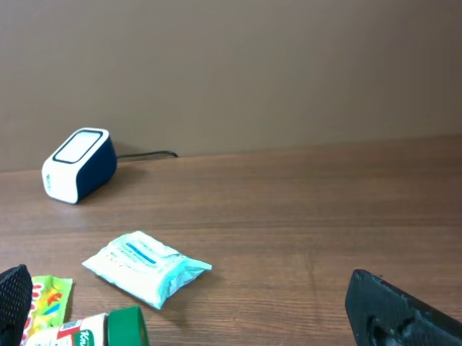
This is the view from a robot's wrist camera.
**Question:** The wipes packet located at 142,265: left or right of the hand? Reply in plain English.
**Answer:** The lateral correction needed for the wipes packet located at 142,265 is to the left.

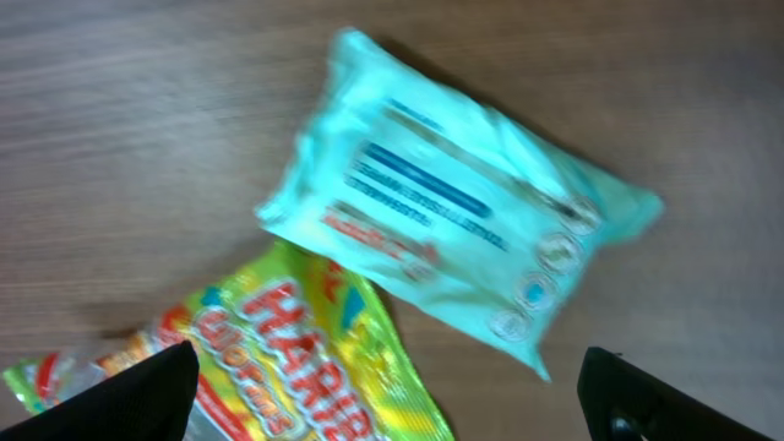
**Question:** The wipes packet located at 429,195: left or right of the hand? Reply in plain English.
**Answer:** The lateral correction needed for the wipes packet located at 429,195 is to the right.

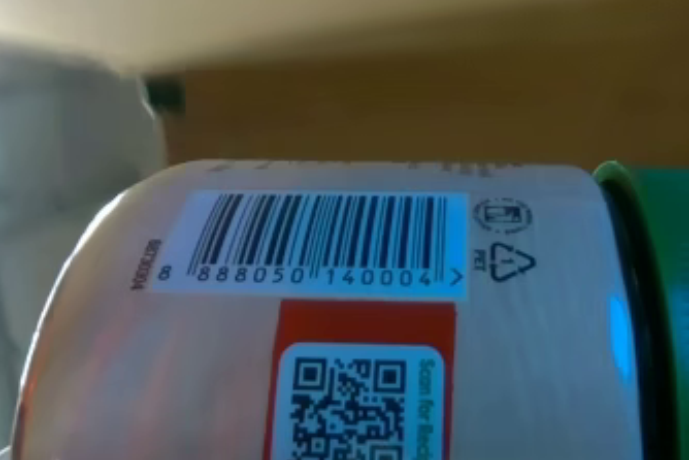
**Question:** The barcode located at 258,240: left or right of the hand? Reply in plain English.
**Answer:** The lateral correction needed for the barcode located at 258,240 is to the left.

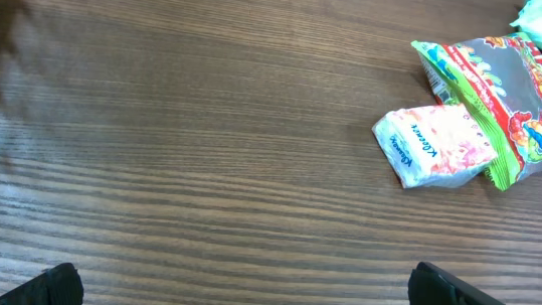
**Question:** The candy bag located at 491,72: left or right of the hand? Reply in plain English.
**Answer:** The lateral correction needed for the candy bag located at 491,72 is to the right.

